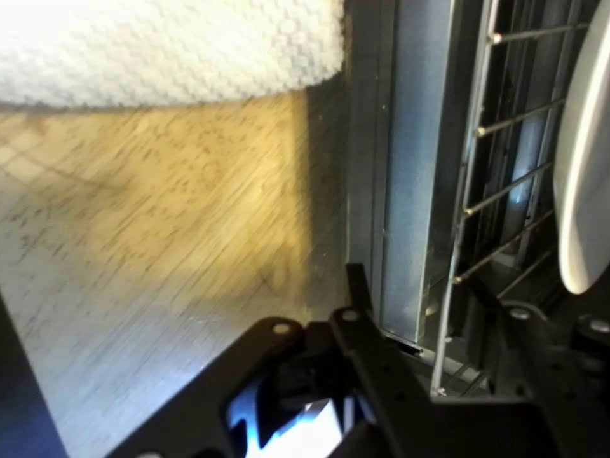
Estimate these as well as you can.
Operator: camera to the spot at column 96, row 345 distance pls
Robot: Looks like 158 mm.
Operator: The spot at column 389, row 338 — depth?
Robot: About 247 mm.
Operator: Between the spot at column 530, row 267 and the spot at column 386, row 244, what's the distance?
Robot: About 126 mm.
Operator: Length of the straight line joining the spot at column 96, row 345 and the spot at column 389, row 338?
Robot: 146 mm or so.
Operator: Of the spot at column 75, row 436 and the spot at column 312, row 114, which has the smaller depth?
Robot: It looks like the spot at column 75, row 436 is nearer.
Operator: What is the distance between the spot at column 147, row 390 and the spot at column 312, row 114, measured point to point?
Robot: They're about 127 mm apart.
